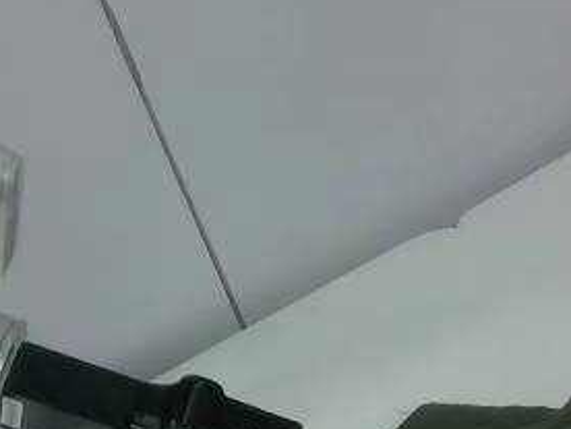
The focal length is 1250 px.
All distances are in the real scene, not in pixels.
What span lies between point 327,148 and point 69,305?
0.704 ft

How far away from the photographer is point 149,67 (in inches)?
33.02

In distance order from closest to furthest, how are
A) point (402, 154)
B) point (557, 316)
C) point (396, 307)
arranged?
point (557, 316), point (396, 307), point (402, 154)

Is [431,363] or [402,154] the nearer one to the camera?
[431,363]

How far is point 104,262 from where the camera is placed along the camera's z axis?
0.854 m

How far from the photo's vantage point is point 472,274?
0.796m

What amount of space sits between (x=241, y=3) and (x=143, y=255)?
182mm

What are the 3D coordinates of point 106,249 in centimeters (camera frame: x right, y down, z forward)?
(-12.2, 2.4, 85.3)

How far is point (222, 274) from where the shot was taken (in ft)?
2.918

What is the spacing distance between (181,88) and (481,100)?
231 mm

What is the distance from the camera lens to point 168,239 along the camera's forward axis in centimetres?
86.8

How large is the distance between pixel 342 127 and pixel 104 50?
182mm

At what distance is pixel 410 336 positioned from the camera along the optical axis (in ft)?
2.439

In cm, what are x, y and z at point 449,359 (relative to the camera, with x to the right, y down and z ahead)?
(9.1, 8.0, 69.5)

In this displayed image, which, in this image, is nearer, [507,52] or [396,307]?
[396,307]

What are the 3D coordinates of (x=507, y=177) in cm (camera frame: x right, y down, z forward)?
(16.6, -2.7, 96.2)

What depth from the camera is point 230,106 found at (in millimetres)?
866

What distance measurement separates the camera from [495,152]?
954 millimetres

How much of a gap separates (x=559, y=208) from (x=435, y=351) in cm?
18.3

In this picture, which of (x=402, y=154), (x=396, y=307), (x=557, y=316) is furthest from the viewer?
(x=402, y=154)

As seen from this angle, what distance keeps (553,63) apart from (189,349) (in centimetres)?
34.3

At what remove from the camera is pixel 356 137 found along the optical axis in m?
0.908

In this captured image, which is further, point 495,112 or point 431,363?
point 495,112
